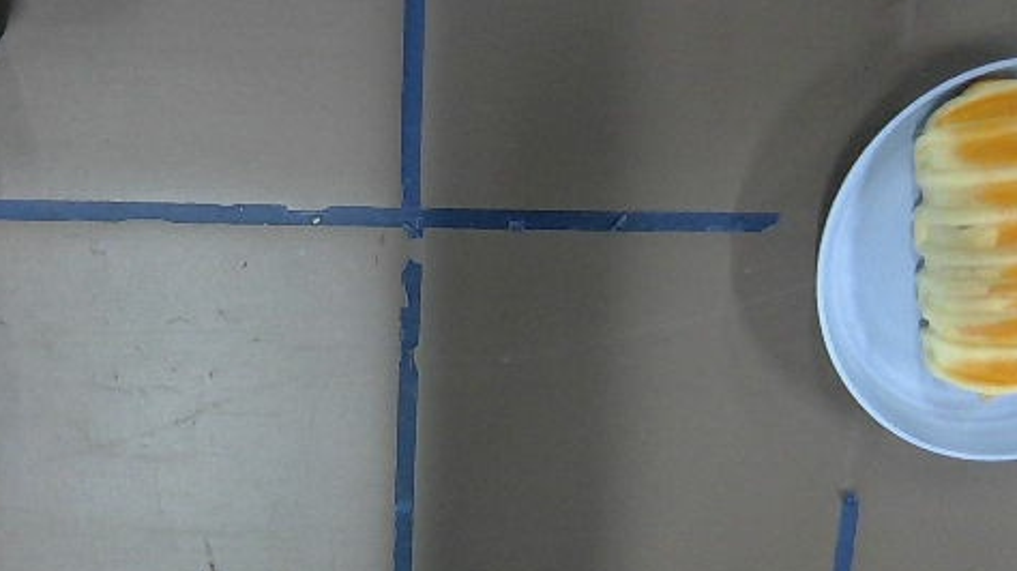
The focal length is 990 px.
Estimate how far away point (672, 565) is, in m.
0.55
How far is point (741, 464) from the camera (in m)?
0.53
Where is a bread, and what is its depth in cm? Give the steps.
Position in the image: (983, 151)
Opposite edges: (983, 82), (983, 393)
Size in pixels = 393 − 82 = 311 px
Actual size ≈ 14.9 cm
Depth = focal length × actual size / size in pixels = 990 × 14.9 / 311 = 47.4 cm
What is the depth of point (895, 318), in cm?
51.1
